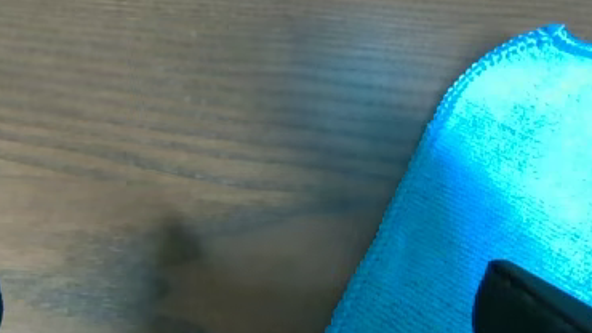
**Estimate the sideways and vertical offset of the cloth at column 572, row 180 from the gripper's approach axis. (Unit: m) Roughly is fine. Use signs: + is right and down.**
+0.12, +0.03

